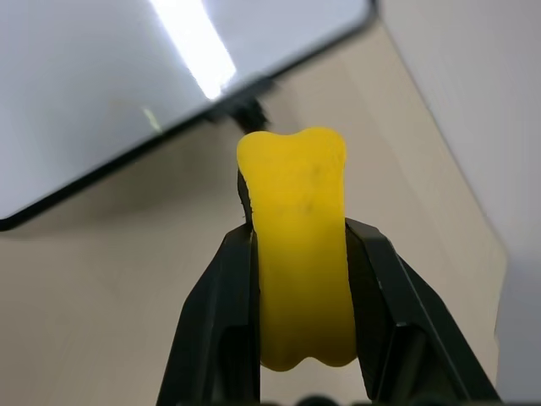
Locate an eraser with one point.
(300, 255)
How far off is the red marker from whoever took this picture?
Red marker not found
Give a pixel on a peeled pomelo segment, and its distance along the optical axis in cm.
Peeled pomelo segment not found
